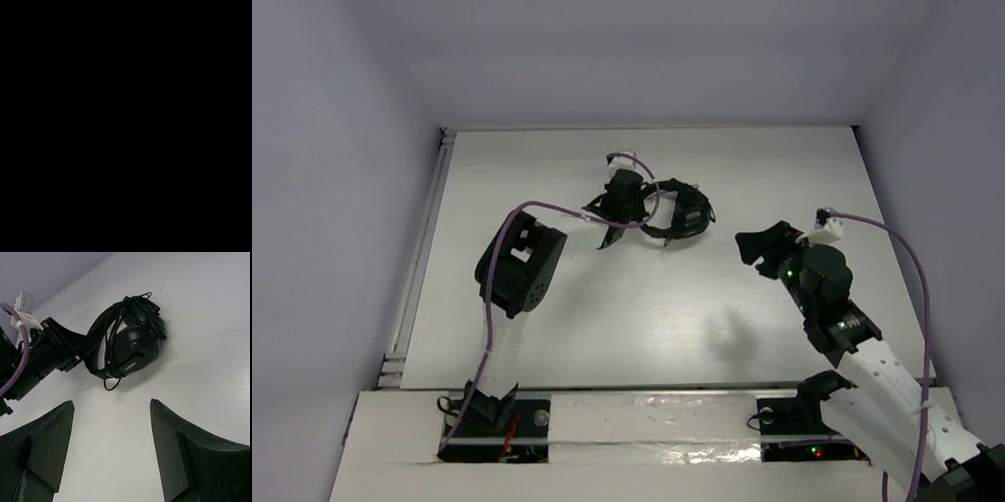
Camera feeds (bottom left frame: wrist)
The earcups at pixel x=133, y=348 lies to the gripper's right.
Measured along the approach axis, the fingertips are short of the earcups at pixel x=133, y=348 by 15.9 centimetres.
